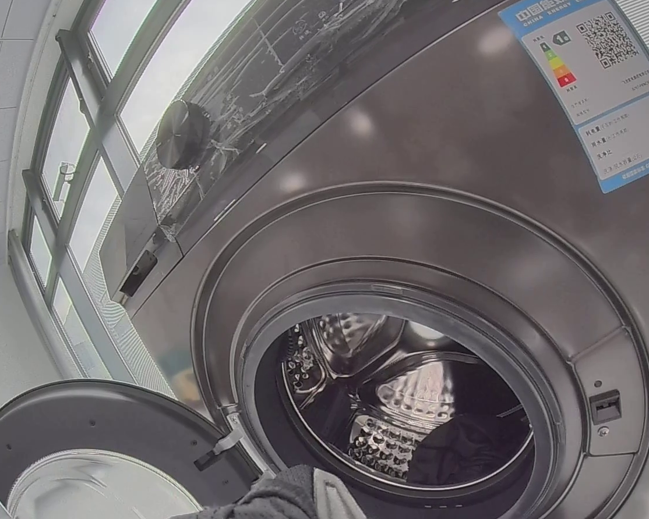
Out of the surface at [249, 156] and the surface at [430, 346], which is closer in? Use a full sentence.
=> Between the surface at [430, 346] and the surface at [249, 156], the nearer to the camera turns out to be the surface at [249, 156].
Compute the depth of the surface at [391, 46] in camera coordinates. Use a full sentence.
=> From the lens, the surface at [391, 46] is about 15.7 centimeters away.
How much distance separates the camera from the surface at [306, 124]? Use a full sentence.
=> The camera sees the surface at [306, 124] at a depth of 19.3 centimeters.
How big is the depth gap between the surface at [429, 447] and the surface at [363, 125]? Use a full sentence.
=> Subtracting the depth of the surface at [363, 125] from that of the surface at [429, 447] gives 19.4 centimeters.
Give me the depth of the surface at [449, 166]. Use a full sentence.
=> The camera is separated from the surface at [449, 166] by 16.3 centimeters.
